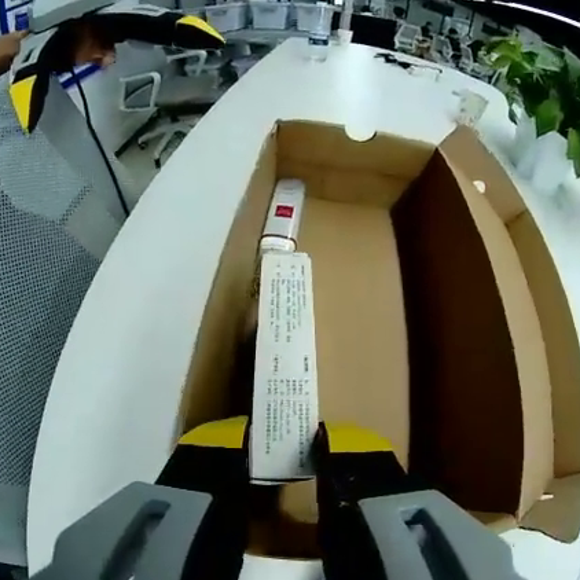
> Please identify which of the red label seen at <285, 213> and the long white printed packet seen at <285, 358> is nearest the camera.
the long white printed packet
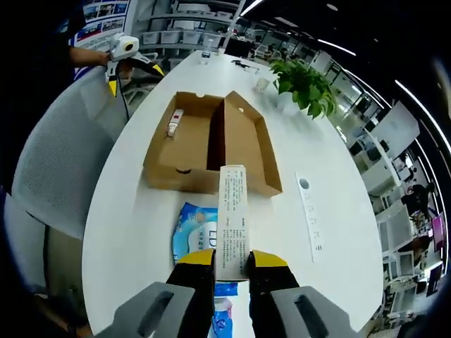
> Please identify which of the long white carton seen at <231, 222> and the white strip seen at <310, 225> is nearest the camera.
the long white carton
